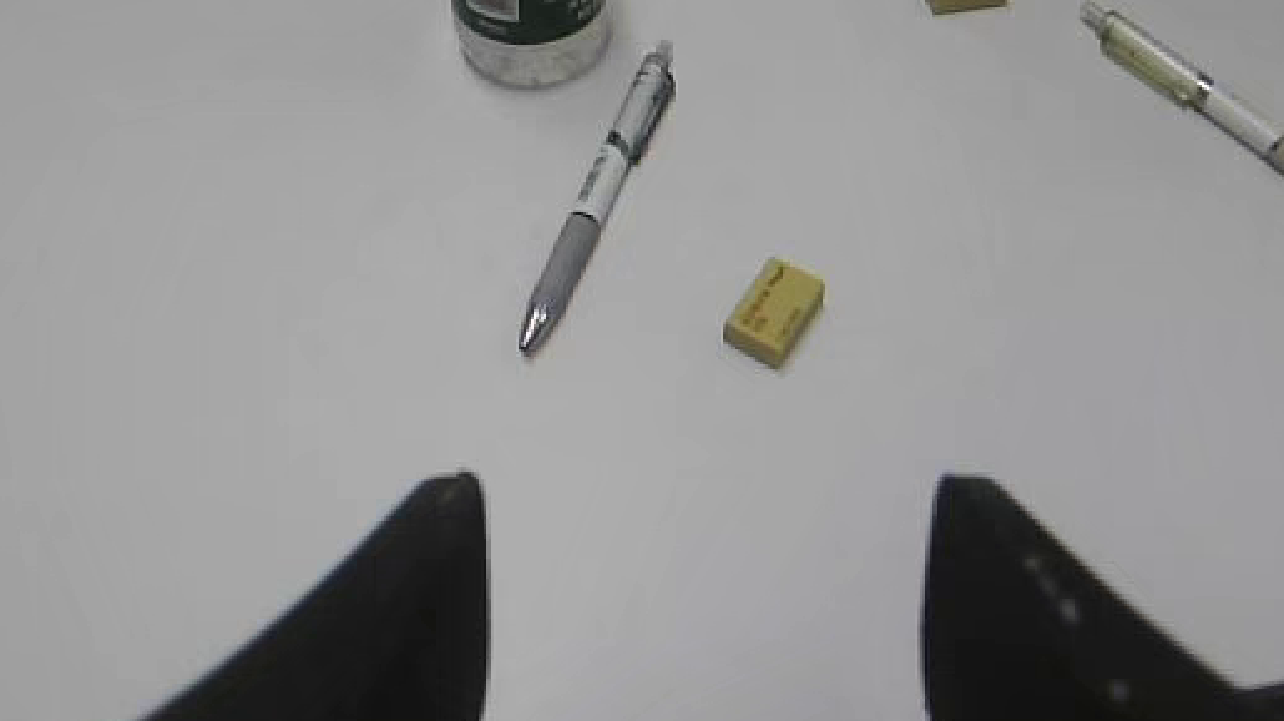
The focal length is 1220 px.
If the yellow eraser at pixel (784,298) were moved halfway toward the pen at pixel (1133,48), would it then be left of the pen at pixel (1133,48) in the camera's view? yes
Reading the photo row by row from the top, which of the pen at pixel (1133,48) or the yellow eraser at pixel (784,298) would you reach first? the pen
If we want the pen at pixel (1133,48) and the yellow eraser at pixel (784,298) less likely to touch, which way should the yellow eraser at pixel (784,298) be nudged sideways in the picture, left or right? left
